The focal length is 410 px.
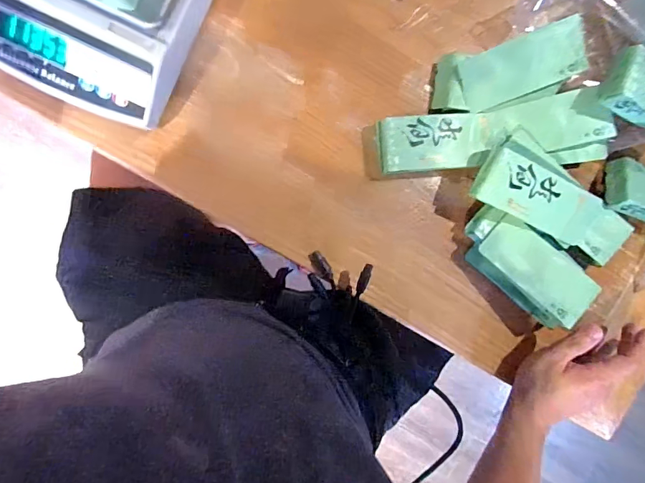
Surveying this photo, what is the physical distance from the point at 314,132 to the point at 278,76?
6.9cm

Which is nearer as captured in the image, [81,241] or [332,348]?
[332,348]

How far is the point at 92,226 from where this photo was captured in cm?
55.1

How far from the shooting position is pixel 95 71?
0.387 m

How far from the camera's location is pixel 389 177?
45.6 cm

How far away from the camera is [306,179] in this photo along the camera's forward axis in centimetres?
45.2

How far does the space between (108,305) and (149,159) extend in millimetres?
226

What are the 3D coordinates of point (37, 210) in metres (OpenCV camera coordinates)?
(-0.788, -0.086, 1.155)

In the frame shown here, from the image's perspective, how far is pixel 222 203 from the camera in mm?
456

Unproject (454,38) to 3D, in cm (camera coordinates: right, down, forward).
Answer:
(14.7, -22.6, 45.4)

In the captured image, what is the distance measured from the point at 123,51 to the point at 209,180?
142 mm

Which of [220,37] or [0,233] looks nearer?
[220,37]

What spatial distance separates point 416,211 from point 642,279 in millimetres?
304

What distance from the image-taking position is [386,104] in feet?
1.496

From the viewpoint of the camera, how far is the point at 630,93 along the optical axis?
0.390 meters

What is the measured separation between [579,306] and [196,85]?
0.466m

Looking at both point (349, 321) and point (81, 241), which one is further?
point (81, 241)

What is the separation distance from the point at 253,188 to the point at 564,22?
363 mm

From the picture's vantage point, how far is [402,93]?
455 millimetres

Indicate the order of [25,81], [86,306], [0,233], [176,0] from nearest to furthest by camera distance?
[176,0] < [25,81] < [86,306] < [0,233]

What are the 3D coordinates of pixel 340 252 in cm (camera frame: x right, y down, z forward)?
(2.1, 1.2, 46.1)

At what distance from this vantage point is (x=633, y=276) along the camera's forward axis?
50.5cm

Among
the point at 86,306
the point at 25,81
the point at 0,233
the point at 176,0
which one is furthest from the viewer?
the point at 0,233
